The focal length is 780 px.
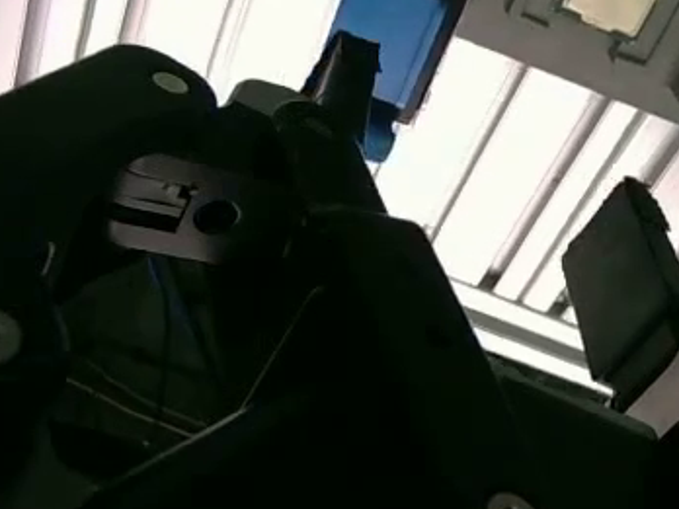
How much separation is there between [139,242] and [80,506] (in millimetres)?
41

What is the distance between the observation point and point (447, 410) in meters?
0.072

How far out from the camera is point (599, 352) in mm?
129

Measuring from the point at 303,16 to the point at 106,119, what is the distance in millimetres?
250

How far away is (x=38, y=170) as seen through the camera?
83mm

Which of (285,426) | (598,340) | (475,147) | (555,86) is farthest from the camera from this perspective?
(475,147)

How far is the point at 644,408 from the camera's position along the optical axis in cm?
11.1

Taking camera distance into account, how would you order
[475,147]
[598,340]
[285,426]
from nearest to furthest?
[285,426] → [598,340] → [475,147]

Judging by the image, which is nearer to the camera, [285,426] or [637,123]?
[285,426]

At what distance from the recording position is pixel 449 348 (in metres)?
0.079

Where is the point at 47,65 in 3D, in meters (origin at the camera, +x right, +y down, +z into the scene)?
(-0.131, -0.086, 0.362)

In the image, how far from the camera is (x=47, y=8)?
0.346m

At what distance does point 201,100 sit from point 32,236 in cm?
3.6

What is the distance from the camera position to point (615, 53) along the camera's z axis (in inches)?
11.66

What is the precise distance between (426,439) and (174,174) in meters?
0.048

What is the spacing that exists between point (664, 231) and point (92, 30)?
0.946 ft

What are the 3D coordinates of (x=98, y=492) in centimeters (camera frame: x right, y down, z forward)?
(-1.9, 1.8, 6.5)

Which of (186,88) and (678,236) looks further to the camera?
(678,236)

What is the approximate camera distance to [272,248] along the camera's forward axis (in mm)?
104

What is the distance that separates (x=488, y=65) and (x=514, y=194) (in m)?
0.067

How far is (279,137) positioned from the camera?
0.354 ft

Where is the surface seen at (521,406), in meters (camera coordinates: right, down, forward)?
(0.021, 0.017, 0.088)
